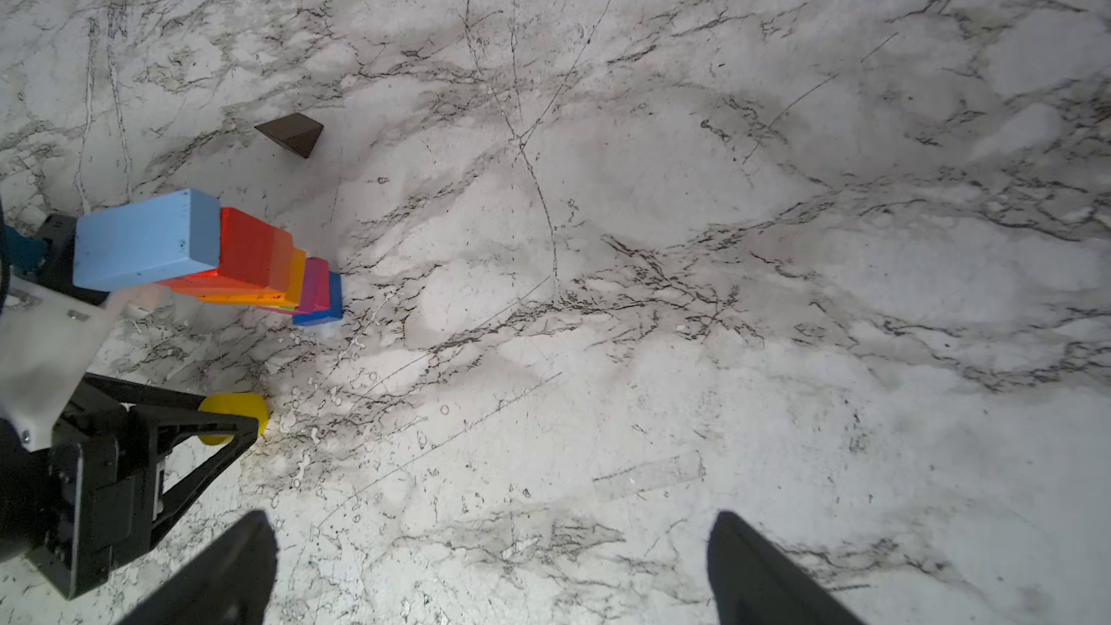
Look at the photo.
Q1. Is the light blue block located at column 150, row 240 too wide for a 5.2 cm grip? Reply YES or NO.
A1. NO

Q2. Imagine the robot picked up the dark brown block located at column 296, row 132 and placed it at the light blue block located at column 150, row 240. Would it have moved the object closer to the camera or farther from the camera?
A2. closer

Q3. Considering only horizontal position, should the light blue block located at column 150, row 240 be moved right or left to be centred in the frame?
A3. right

Q4. The light blue block located at column 150, row 240 remains still. In the picture, must the dark brown block located at column 296, row 132 travel down or up to get to it?
A4. down

